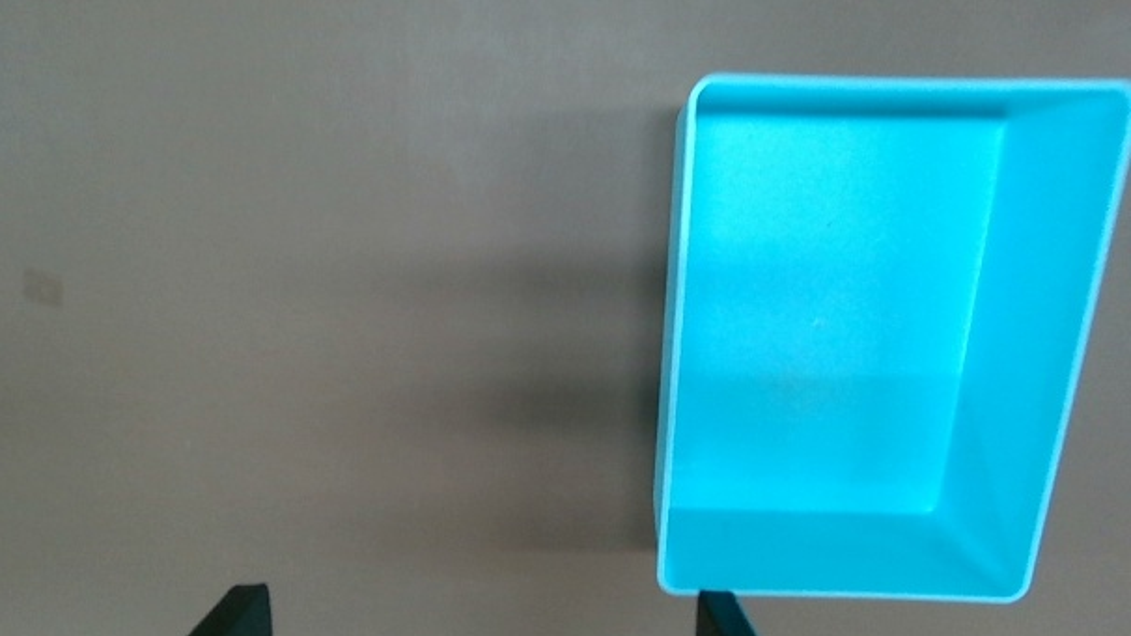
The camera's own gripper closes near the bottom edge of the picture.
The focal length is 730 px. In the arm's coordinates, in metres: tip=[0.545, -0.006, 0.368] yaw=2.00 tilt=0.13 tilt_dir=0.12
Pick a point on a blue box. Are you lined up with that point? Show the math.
Blue box: at (889, 241)
Spot straight below the gripper: (538, 305)
Offset right in the image: about 0.246 m
Offset up in the image: about 0.045 m
Image right, in the arm's axes = (cos(yaw), sin(yaw)) = (cos(2.00), sin(2.00)) = (-0.416, 0.909)
Image up, in the arm's axes = (-sin(yaw), cos(yaw)) = (-0.909, -0.416)
Move = offset right * image right + offset up * image up = 0.246 * (-0.416, 0.909) + 0.045 * (-0.909, -0.416) = (-0.143, 0.205) m
Target = tip + move = (0.545, -0.006) + (-0.143, 0.205) = (0.402, 0.199) m
Distance to move = sqrt((-0.143)^2 + 0.205^2) = 0.250 m
Lined up (within 0.02 m)? 0.250 >= 0.02, so no
